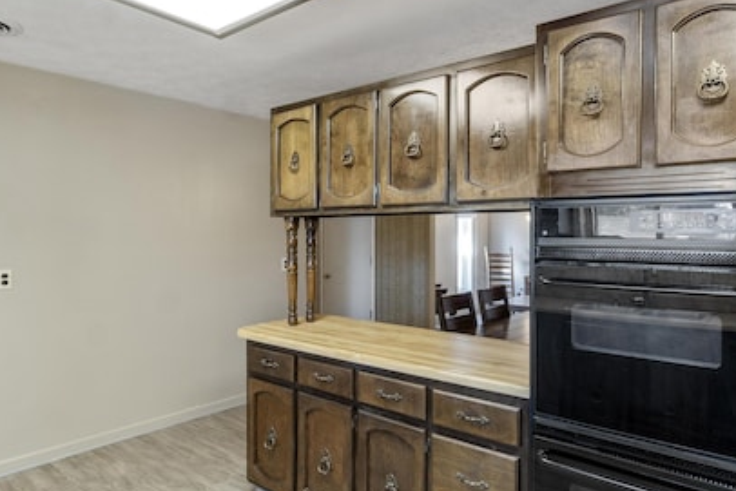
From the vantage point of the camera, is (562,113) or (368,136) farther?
(368,136)

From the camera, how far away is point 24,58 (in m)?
3.10

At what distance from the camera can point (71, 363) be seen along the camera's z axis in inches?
140

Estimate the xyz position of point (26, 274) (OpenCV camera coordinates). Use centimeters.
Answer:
(-215, 18, 332)

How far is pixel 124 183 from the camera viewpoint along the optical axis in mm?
3764

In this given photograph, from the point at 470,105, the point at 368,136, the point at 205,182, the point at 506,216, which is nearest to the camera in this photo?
the point at 470,105

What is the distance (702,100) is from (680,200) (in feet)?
0.96

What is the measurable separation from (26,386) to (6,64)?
201cm

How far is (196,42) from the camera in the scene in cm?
276

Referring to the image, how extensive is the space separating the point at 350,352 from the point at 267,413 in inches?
31.0

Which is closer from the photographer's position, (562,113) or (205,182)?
(562,113)

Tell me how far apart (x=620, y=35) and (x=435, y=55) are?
156cm

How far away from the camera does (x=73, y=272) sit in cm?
353

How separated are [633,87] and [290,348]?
1.95 metres

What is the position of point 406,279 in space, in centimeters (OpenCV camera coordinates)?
(43, 36, 545)

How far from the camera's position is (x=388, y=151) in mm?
2430

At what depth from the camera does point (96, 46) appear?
112 inches

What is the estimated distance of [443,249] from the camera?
5557 millimetres

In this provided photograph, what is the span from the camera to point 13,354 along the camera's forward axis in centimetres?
329

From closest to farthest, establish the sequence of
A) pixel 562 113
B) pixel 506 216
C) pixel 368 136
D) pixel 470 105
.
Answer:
pixel 562 113
pixel 470 105
pixel 368 136
pixel 506 216

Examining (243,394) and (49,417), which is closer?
(49,417)

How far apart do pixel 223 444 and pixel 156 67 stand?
259 cm

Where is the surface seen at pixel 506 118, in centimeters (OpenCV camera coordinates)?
(56, -51, 203)
